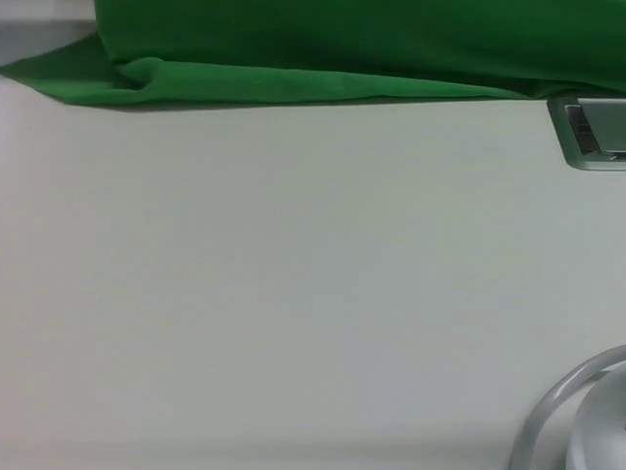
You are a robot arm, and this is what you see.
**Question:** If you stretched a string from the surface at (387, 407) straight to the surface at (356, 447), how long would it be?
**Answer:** My estimate is 2.6 cm.

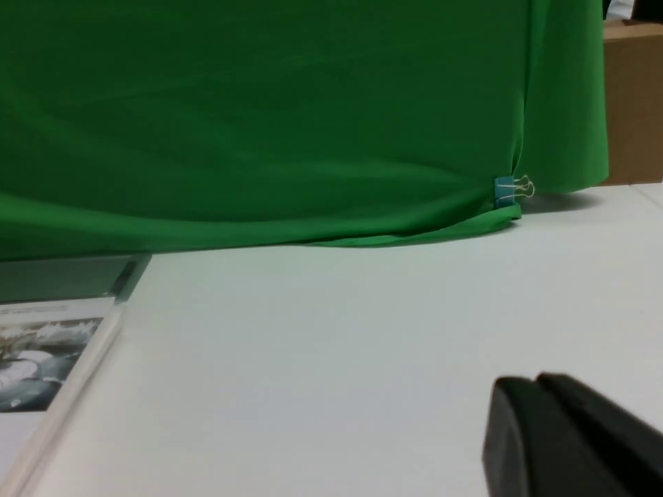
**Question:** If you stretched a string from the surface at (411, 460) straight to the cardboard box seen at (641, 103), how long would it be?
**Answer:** My estimate is 44.5 cm.

